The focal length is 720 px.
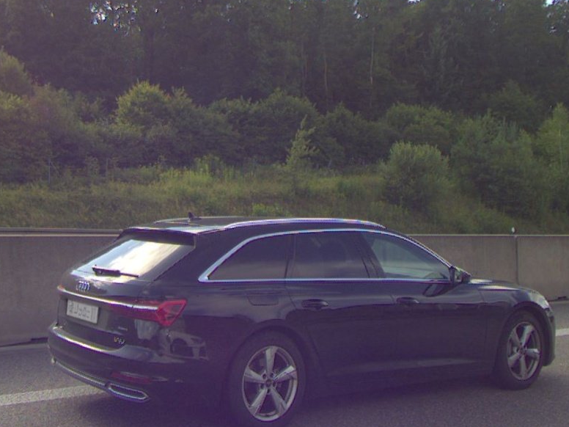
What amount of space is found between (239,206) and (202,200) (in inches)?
89.4

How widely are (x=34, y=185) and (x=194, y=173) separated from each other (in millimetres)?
10637

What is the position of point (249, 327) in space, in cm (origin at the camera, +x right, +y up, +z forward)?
(-26, -79, 523)

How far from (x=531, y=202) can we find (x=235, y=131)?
70.3 ft

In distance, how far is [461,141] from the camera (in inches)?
2548

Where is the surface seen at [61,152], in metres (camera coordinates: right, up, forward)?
(-13.66, 3.61, 42.70)

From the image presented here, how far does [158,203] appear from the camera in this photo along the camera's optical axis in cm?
3478

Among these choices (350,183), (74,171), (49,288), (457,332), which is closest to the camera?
(49,288)

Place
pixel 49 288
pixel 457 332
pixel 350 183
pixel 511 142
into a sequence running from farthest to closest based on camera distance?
pixel 511 142 > pixel 350 183 > pixel 457 332 > pixel 49 288

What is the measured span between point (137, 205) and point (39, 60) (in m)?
43.5

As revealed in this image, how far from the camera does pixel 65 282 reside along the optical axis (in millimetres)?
4715

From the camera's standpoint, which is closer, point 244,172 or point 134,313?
point 134,313

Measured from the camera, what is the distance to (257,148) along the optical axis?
5261 cm

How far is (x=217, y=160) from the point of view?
150ft

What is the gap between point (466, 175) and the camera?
5494cm

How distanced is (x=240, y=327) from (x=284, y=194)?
36456 mm

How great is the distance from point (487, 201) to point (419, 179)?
9.60m

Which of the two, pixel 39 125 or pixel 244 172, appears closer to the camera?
pixel 39 125

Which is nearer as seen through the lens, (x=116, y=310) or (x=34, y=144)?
(x=116, y=310)

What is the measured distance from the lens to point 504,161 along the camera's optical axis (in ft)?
178

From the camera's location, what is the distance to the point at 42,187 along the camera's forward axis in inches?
1270

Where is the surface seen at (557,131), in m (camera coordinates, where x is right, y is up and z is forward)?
(20.21, 5.98, 60.50)

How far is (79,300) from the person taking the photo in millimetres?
4630
